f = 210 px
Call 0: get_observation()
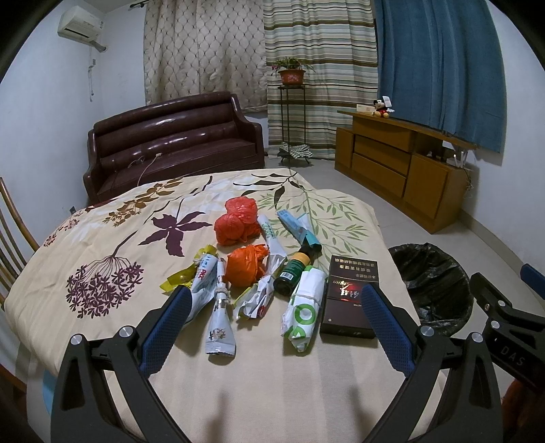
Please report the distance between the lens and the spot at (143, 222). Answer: 347 mm, roughly.
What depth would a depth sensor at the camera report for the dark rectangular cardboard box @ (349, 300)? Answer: Looks like 180 mm.
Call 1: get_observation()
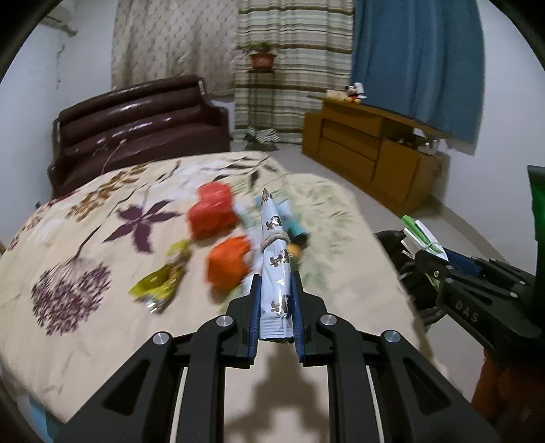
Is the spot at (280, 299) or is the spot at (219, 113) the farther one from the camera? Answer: It's the spot at (219, 113).
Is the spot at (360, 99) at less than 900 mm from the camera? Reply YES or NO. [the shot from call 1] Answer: NO
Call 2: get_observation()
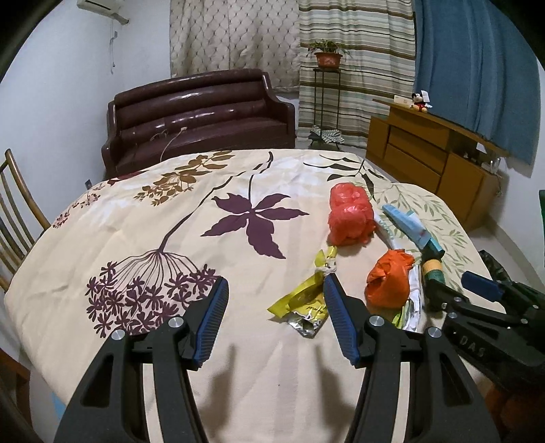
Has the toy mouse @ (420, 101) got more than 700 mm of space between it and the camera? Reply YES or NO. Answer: YES
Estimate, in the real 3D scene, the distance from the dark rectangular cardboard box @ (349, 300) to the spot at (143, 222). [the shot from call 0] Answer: Roughly 375 mm in a straight line.
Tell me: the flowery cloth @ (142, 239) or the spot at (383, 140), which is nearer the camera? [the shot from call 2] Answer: Closer: the flowery cloth @ (142, 239)
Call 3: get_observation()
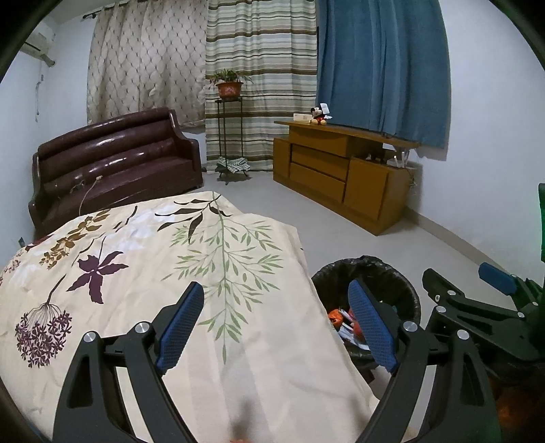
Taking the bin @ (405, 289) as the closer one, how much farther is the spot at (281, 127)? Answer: I'd say 1914 mm.
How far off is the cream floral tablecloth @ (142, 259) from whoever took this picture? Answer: Roughly 286 mm.
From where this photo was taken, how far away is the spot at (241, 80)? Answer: 1899 mm, roughly.
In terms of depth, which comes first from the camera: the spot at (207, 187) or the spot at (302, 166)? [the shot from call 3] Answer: The closer one is the spot at (302, 166).
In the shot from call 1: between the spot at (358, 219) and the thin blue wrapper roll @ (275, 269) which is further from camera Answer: The spot at (358, 219), I'd say.
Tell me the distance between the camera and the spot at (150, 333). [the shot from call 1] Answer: 144 mm from the camera.
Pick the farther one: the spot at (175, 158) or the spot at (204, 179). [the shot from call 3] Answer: It's the spot at (204, 179).
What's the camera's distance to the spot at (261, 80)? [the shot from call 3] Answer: Approximately 2001 mm.
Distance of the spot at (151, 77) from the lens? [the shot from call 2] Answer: 1705 mm from the camera.
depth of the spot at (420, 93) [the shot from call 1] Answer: That's 1198 mm.
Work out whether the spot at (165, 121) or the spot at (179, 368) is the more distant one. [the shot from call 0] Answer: The spot at (165, 121) is the farther one.
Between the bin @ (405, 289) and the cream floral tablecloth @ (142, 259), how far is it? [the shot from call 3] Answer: Somewhere around 506 mm.
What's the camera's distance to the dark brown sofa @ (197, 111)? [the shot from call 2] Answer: Roughly 1875 mm.
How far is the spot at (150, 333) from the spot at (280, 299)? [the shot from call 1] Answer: About 136 mm.
